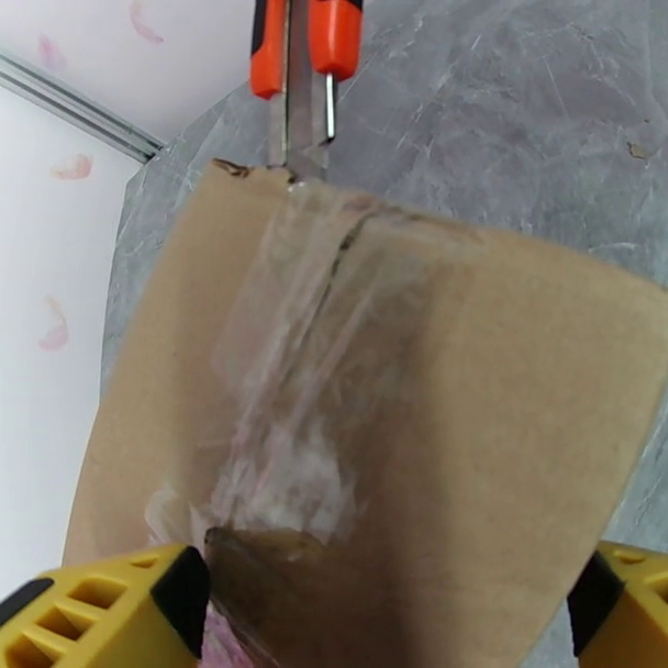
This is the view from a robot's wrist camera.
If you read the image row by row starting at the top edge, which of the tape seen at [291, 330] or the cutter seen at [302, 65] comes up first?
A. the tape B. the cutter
B. the cutter

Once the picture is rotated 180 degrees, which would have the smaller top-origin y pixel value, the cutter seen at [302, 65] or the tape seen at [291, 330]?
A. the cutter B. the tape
B. the tape

